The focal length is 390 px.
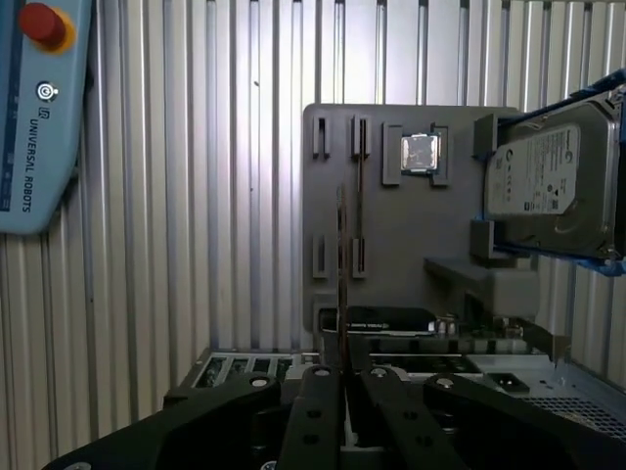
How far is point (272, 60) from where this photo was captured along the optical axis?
357 millimetres

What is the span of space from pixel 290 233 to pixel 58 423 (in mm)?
298

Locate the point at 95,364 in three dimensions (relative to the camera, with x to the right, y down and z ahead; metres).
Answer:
(-0.214, 0.123, 0.375)

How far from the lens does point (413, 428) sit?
84 millimetres

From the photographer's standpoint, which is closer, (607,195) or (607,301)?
(607,195)

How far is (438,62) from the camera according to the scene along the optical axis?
14.22 inches

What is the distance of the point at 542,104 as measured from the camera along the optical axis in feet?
1.207

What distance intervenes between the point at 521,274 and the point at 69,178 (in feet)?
1.200

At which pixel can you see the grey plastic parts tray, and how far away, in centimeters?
(391,225), 36.3 centimeters

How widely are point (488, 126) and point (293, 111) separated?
0.568 feet

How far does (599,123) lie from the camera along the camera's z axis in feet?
0.744

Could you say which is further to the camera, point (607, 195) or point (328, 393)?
point (607, 195)

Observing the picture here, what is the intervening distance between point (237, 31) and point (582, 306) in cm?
42.9

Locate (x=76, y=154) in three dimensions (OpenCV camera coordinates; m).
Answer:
(-0.208, -0.075, 0.336)

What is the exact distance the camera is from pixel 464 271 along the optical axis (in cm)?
28.6

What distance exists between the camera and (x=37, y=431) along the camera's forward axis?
379mm

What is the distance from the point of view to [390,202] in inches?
14.21
